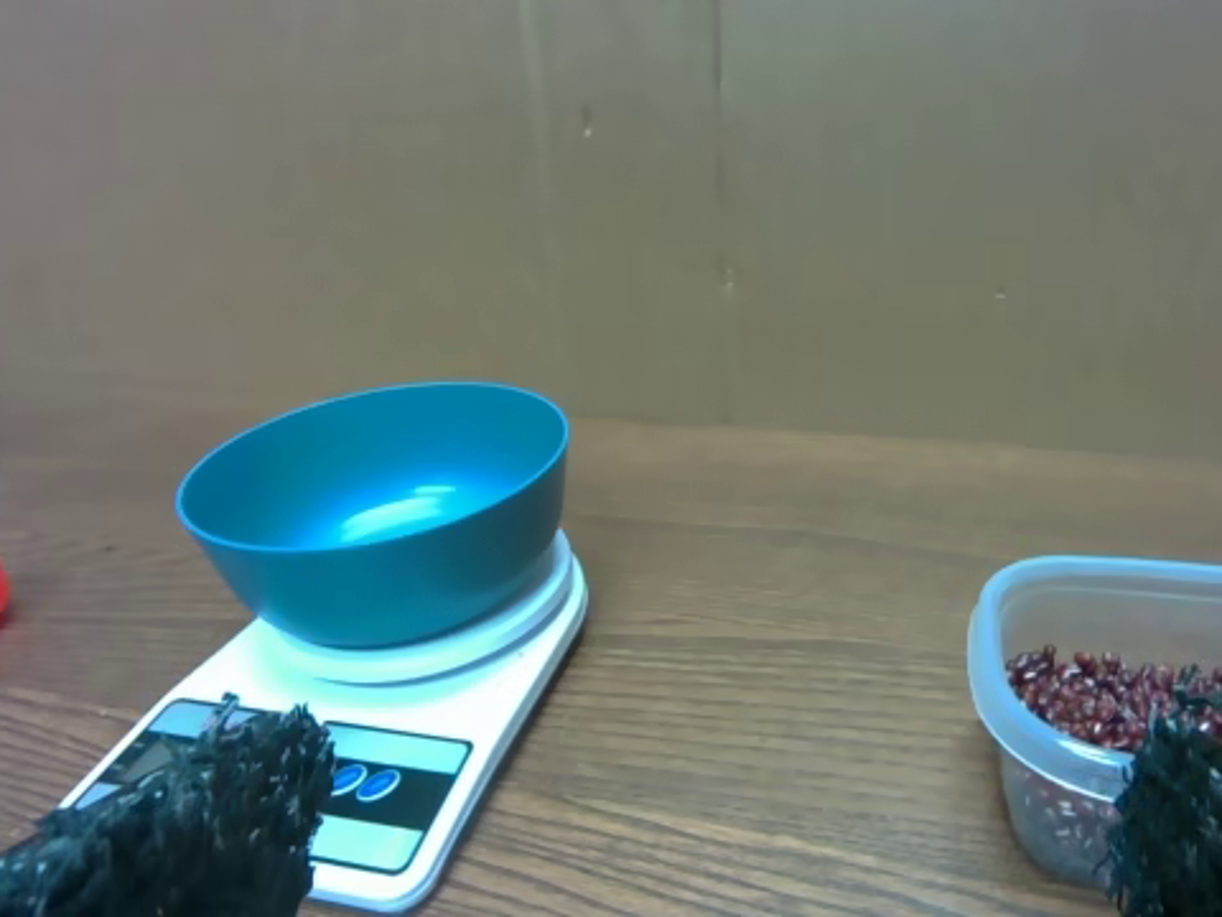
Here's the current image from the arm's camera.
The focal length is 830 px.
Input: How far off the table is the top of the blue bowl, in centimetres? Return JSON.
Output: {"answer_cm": 10.3}
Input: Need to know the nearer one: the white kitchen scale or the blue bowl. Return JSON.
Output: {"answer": "white kitchen scale"}
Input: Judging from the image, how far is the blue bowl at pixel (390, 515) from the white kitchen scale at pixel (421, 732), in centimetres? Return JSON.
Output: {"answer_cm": 15.0}
